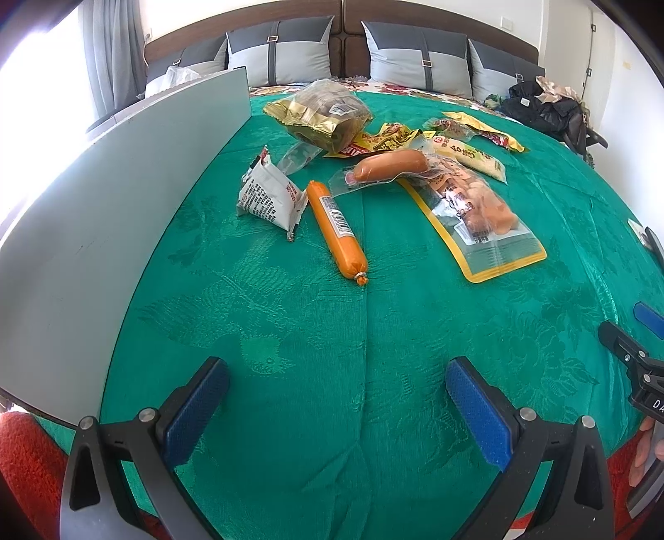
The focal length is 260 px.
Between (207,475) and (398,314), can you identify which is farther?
(398,314)

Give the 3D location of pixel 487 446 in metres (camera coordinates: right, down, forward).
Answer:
(0.050, 0.053, 0.061)

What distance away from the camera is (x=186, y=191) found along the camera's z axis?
204mm

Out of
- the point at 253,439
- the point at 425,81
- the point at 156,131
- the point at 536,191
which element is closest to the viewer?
the point at 253,439

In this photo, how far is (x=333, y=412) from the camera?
0.328 feet

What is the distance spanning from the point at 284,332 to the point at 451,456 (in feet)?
0.324

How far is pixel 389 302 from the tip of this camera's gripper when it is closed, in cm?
3.9

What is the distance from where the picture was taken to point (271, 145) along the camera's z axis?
10.44 inches

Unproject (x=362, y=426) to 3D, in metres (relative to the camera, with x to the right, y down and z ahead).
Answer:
(0.011, 0.059, 0.096)

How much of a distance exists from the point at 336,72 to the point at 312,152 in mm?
1286

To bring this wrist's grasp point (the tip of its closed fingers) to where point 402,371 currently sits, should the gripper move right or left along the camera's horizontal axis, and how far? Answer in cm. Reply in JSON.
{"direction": "right", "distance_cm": 3.1}

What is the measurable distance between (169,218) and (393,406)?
0.216 m

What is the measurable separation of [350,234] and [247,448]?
0.123 meters

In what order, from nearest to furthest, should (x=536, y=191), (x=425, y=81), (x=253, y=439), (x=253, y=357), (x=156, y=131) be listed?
(x=253, y=439) < (x=253, y=357) < (x=156, y=131) < (x=536, y=191) < (x=425, y=81)

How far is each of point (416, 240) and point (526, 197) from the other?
0.175 m

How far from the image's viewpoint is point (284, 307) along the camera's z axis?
13.3 centimetres

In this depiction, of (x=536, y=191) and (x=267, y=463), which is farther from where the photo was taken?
(x=536, y=191)

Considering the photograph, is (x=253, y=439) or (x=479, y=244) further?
(x=479, y=244)

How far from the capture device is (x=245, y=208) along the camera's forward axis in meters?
0.165

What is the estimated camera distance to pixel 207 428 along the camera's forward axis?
0.304 feet

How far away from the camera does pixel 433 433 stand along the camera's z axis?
0.092m

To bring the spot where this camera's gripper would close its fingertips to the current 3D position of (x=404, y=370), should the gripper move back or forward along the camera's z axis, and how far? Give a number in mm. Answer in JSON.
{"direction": "back", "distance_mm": 20}

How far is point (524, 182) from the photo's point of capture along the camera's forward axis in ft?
0.760

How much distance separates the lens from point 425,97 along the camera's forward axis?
81.3 centimetres

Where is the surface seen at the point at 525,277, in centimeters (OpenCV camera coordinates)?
(13.3, -0.6, 14.3)

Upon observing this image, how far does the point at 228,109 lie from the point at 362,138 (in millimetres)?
201

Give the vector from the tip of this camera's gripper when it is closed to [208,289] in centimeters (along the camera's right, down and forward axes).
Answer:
(-7.6, -3.3, 0.9)
